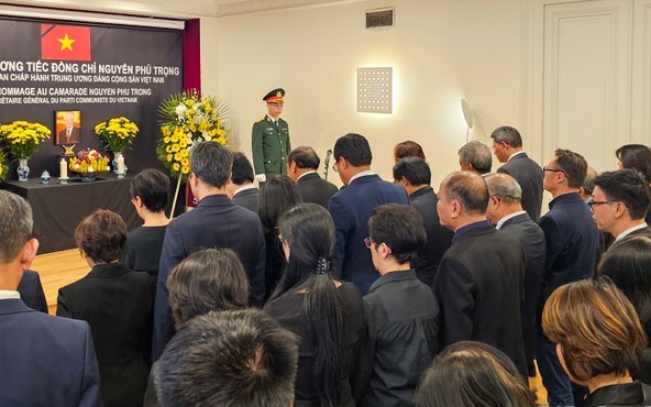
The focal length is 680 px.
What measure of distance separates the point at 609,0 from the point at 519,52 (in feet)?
3.02

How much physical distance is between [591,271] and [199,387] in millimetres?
3106

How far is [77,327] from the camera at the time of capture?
1557 millimetres

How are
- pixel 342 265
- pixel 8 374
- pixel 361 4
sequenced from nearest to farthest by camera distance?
1. pixel 8 374
2. pixel 342 265
3. pixel 361 4

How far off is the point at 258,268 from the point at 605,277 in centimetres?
173

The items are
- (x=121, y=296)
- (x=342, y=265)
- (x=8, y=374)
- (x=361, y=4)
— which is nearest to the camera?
(x=8, y=374)

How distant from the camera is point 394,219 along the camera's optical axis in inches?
94.9

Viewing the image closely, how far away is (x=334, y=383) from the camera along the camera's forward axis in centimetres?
203

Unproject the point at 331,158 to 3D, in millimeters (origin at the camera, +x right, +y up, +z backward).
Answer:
(75, 562, -8548)

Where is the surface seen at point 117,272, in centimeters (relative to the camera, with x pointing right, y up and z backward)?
(-77, -25, -249)

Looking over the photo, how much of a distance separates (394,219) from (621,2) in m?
4.58

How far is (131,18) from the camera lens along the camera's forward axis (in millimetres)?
9134

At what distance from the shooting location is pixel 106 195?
8.25m

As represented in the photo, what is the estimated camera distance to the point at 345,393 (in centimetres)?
211

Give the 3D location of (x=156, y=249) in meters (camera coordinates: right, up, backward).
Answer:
(-0.76, -0.20, -3.02)

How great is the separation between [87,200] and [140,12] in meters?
2.70

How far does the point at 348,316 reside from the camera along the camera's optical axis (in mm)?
2102

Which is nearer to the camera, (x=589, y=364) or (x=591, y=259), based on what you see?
(x=589, y=364)

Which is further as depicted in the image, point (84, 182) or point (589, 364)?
point (84, 182)

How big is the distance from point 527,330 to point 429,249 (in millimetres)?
699

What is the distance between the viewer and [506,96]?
6740mm

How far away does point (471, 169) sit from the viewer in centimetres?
448

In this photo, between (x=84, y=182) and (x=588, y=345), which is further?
(x=84, y=182)
